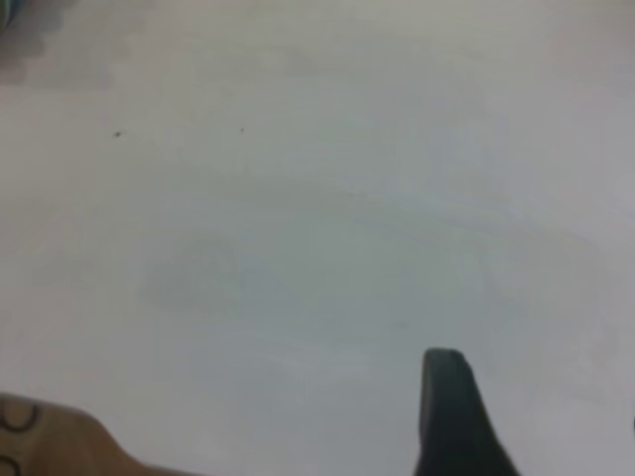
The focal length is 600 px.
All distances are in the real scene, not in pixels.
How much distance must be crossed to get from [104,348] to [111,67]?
0.295m

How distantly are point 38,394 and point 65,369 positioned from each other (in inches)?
0.96

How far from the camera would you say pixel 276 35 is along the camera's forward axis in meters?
0.621

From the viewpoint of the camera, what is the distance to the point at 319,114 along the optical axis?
22.30 inches

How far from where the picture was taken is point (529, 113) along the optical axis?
1.848ft

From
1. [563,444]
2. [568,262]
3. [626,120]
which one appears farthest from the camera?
[626,120]

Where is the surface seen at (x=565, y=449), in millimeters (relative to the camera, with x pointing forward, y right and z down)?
(411, 171, 140)

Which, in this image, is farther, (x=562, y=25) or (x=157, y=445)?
(x=562, y=25)

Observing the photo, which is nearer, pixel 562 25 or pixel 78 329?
pixel 78 329

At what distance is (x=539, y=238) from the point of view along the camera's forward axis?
0.495 meters

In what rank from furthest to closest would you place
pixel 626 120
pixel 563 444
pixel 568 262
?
pixel 626 120 → pixel 568 262 → pixel 563 444

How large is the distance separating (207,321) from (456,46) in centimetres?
37.2

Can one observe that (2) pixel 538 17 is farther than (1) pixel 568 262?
Yes

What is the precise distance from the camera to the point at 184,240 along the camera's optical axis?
50.0 centimetres

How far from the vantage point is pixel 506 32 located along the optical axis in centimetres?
61.8

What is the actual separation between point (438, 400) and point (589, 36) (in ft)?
2.033

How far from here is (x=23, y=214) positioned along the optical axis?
51.5cm

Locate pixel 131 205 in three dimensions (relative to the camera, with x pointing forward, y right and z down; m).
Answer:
(0.518, -0.154, -0.032)

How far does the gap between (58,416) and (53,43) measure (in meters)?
0.387

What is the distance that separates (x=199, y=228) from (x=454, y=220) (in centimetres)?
21.3

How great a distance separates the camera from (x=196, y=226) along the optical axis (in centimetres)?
50.6

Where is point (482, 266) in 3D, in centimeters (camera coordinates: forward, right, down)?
(48.3, 13.6, 1.8)

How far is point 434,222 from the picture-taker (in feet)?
1.656
